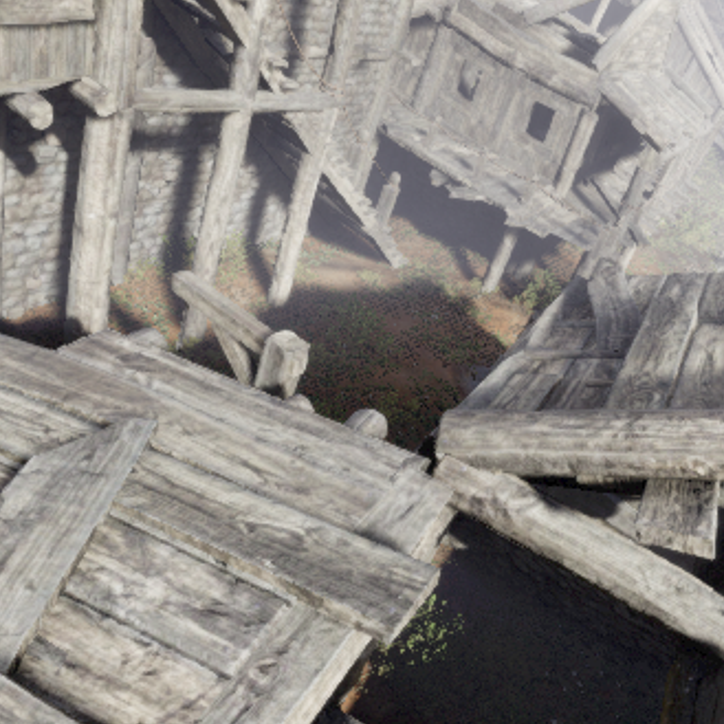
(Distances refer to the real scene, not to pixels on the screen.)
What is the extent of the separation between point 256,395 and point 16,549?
196 cm

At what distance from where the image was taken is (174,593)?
348 centimetres

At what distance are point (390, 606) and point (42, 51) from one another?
834 centimetres

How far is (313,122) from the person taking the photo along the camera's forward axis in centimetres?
1338

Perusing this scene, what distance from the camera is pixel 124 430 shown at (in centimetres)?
440

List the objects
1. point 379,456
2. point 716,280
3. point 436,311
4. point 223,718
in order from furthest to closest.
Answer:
point 436,311
point 716,280
point 379,456
point 223,718

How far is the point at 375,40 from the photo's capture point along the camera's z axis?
692 inches

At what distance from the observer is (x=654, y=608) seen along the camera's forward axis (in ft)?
14.1

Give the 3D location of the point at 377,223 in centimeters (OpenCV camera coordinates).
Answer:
(49, -321, 1750)

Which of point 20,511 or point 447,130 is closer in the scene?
point 20,511

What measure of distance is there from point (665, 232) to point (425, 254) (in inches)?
519

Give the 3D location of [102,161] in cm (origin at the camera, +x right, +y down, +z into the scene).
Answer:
(-333, -256, 1037)

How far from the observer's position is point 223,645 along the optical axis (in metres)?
3.23

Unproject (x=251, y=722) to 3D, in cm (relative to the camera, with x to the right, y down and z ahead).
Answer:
(-47, 158, 300)

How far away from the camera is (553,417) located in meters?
4.46

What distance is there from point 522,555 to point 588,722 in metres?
2.72

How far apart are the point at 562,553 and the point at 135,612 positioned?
2645 millimetres

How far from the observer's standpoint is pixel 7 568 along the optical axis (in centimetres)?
339

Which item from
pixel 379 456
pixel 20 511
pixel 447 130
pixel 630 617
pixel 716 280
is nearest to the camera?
pixel 20 511

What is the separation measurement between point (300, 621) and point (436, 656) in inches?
255

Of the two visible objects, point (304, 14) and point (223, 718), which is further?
point (304, 14)

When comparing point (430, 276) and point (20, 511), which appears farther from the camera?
point (430, 276)

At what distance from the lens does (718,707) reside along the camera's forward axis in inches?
149
